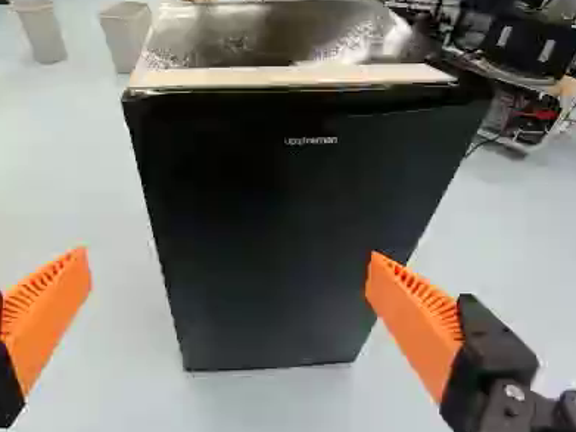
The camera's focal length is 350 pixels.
<question>Judge whether the fridge near 268,227 lies more than 14 in away from the camera. (yes/no)</question>
<answer>yes</answer>
<question>Would pixel 39,307 be more than 3 in from the camera in this shot? (yes/no)</question>
<answer>yes</answer>
<question>I want the one farther from the camera, pixel 111,126 or pixel 296,302.</question>
<answer>pixel 111,126</answer>
<question>How far back from the lens is pixel 513,42 (inches)? Digits only.</question>
<answer>60.4</answer>
<question>Need to know the nearer one: pixel 341,357 or pixel 120,226.</question>
<answer>pixel 341,357</answer>
<question>please estimate depth for pixel 100,241
Report lengths in inches. Digits only.</question>
<answer>46.8</answer>
<question>How far is it from the fridge near 268,227 over to pixel 111,126 (inches)? Digits only.</question>
<answer>59.0</answer>
<question>How much is the distance from pixel 39,307 to pixel 296,302 (inches)? Digits only.</question>
<answer>26.5</answer>
